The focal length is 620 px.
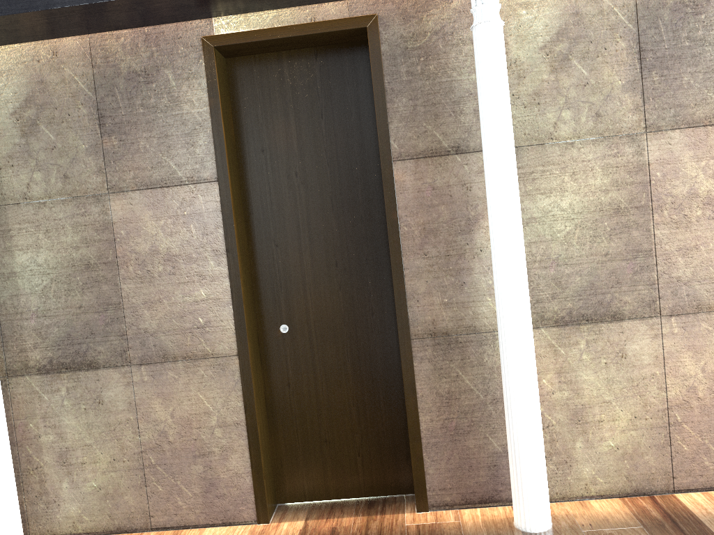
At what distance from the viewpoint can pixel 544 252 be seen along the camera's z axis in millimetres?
3407

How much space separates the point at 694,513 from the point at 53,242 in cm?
381

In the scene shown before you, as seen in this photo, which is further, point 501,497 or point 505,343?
point 501,497

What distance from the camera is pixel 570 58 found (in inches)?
131

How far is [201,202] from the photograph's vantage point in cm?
351

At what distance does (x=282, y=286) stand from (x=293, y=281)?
75mm

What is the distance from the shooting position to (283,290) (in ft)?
12.3

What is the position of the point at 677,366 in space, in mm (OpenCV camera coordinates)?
(1761, 546, 3399)

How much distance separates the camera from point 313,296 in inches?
147

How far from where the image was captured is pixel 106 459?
365cm

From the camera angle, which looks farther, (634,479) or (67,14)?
(634,479)

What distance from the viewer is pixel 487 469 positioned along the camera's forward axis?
3.50m

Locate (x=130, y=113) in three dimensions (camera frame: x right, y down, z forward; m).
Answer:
(-1.28, -0.87, 3.51)

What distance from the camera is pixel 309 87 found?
3.67m

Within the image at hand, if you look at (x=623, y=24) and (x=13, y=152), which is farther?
(x=13, y=152)

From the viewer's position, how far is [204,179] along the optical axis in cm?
350

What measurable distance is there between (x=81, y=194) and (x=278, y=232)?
1141 millimetres

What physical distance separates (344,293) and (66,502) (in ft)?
6.79

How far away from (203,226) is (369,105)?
3.93ft

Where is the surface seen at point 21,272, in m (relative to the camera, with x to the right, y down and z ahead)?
(-1.96, 0.03, 3.61)

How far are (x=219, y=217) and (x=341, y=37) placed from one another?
1.24 meters
